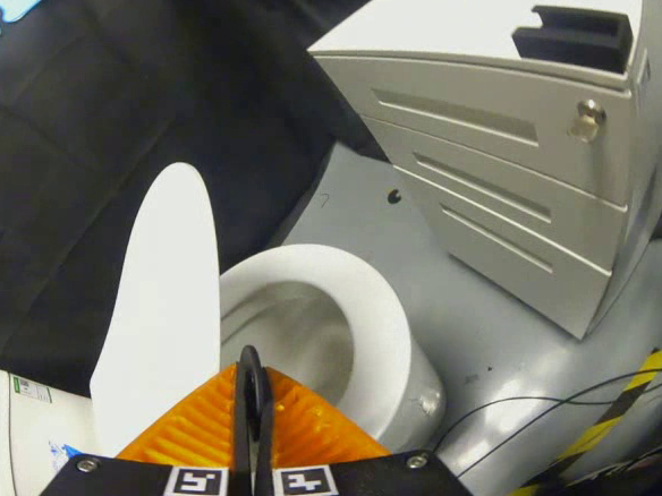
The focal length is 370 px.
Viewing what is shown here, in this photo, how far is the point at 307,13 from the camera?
0.897 metres

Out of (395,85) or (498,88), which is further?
(395,85)

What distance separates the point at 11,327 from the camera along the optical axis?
73.2 cm

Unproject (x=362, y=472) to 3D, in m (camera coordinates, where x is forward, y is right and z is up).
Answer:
(0.073, 0.011, -0.062)

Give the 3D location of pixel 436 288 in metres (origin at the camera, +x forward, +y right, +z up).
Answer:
(0.723, 0.214, -0.094)

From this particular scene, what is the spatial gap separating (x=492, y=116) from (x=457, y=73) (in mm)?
49

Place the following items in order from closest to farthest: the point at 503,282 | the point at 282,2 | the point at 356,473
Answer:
the point at 356,473 < the point at 503,282 < the point at 282,2

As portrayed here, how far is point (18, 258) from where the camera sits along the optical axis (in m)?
0.711

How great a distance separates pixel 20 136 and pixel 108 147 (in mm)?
241

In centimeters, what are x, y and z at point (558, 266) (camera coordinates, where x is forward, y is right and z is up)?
(38.8, 27.6, -3.2)

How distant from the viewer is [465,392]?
593mm

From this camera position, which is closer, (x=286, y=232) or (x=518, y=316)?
(x=518, y=316)

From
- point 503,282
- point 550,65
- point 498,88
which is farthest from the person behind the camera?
point 503,282

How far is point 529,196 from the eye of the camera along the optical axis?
0.324 metres

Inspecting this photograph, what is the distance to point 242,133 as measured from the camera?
1.015 meters

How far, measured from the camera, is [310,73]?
3.602ft

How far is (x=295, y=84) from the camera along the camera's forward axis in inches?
42.79

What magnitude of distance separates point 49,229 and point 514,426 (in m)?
1.136

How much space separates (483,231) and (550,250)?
0.137m

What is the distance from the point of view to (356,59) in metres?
0.341

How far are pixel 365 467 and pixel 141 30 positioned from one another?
108.5cm

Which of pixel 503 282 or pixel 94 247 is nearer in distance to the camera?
pixel 503 282

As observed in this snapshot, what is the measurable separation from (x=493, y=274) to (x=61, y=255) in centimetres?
100.2
